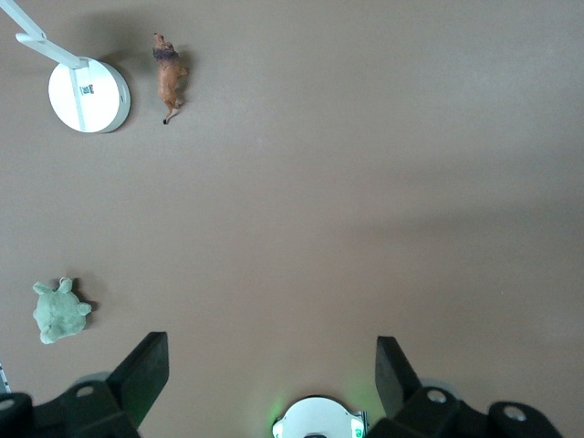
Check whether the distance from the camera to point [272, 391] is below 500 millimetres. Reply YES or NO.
NO
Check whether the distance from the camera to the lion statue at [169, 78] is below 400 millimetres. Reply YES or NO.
NO
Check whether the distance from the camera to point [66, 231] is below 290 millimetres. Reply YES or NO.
NO
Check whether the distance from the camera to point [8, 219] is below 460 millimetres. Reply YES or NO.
NO
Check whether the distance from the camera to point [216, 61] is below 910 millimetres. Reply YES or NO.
YES
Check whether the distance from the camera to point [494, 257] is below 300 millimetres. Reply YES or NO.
NO
